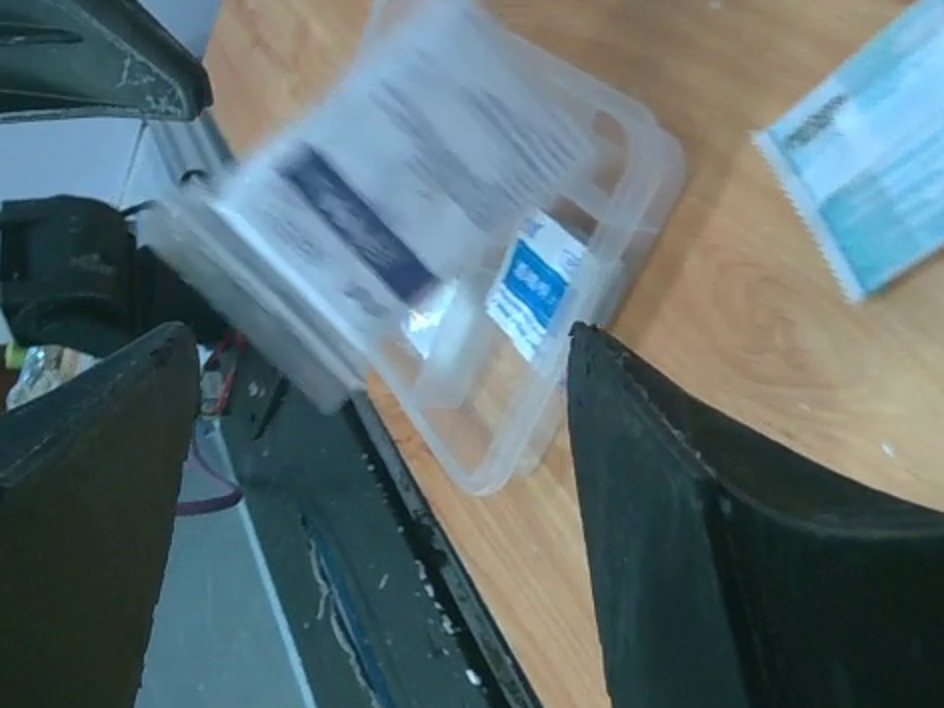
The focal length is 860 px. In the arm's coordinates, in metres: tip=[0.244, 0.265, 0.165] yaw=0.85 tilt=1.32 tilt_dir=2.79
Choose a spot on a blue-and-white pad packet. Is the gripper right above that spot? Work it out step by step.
Blue-and-white pad packet: at (891, 157)
Spot straight below the gripper: (839, 385)
Offset right in the image ≈ 0.025 m
Offset up in the image ≈ 0.058 m
Image right, in the arm's axes = (cos(yaw), sin(yaw)) = (cos(0.85), sin(0.85)) = (0.660, 0.751)
Image up, in the arm's axes = (-sin(yaw), cos(yaw)) = (-0.751, 0.660)
Move = offset right × image right + offset up × image up = 0.025 × (0.660, 0.751) + 0.058 × (-0.751, 0.660) = (-0.027, 0.057) m
Goal = tip + move = (0.244, 0.265) + (-0.027, 0.057) = (0.217, 0.322) m
Distance to move = √((-0.027)² + 0.057²) = 0.063 m
Lined up (within 0.02 m)? 0.063 ≥ 0.02, so no
